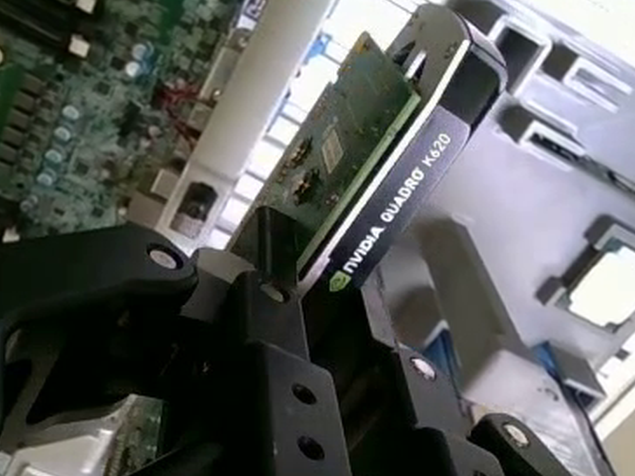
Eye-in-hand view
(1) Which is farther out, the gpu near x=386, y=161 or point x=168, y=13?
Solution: Point x=168, y=13 is more distant.
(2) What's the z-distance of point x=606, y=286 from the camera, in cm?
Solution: Looks like 41.7 centimeters.
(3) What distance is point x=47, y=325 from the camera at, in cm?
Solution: Close to 8.5 centimeters.
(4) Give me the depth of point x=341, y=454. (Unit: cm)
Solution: 8.1 centimeters.
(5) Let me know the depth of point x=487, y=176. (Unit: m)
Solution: About 0.399 meters from the camera.
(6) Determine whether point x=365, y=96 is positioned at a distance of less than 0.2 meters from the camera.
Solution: Yes.
